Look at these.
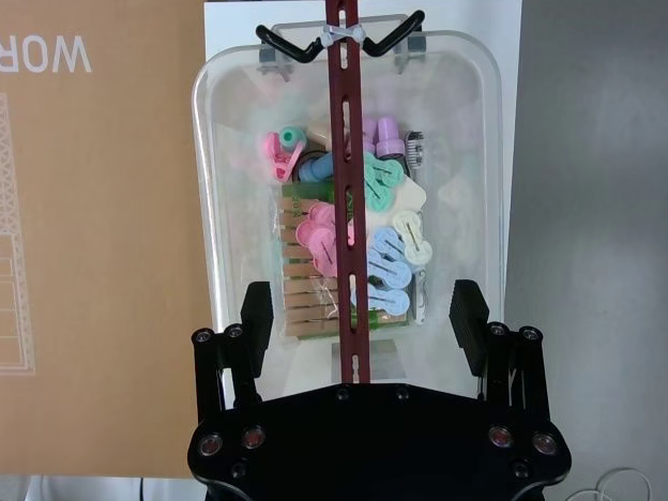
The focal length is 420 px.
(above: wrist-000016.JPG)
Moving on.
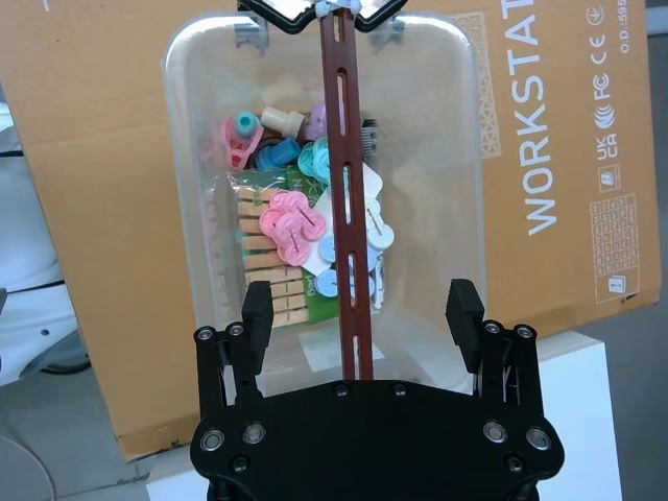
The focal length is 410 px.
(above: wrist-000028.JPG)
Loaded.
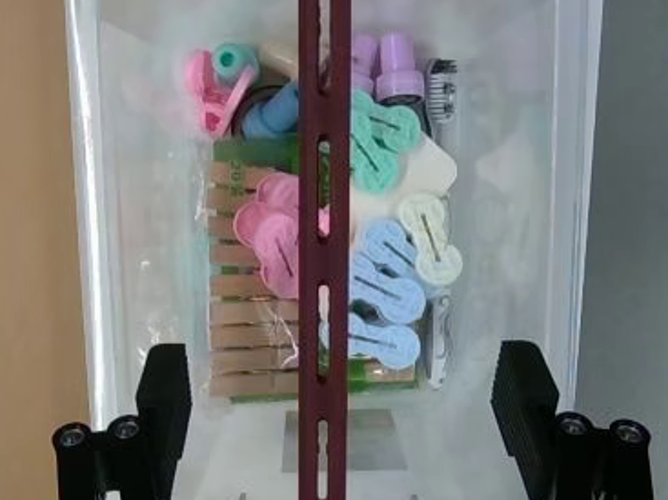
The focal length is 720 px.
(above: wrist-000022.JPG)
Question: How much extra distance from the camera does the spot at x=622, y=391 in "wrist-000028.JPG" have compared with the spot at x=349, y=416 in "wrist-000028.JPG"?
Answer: ~108.7 cm.

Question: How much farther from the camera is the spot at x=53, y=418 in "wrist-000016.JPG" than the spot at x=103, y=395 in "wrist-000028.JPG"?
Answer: 11.1 cm.

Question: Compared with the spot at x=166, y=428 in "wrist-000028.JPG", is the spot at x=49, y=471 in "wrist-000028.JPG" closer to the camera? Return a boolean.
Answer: False

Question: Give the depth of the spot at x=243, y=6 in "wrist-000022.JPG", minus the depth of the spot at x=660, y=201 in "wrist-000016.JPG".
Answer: -61.6 cm.

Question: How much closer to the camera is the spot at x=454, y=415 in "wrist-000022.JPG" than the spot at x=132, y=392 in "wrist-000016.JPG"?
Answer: 7.9 cm.

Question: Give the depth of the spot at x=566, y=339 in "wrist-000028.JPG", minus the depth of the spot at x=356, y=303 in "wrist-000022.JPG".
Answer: 8.8 cm.

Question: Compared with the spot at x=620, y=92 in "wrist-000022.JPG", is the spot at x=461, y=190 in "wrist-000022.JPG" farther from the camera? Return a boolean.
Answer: False

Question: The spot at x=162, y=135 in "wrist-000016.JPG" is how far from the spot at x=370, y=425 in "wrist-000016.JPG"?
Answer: ~43.4 cm.

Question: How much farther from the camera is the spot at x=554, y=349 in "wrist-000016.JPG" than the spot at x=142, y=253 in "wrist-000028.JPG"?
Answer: 68.8 cm.

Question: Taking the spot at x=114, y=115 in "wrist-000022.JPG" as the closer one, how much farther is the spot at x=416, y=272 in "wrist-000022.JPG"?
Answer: ~10.0 cm.

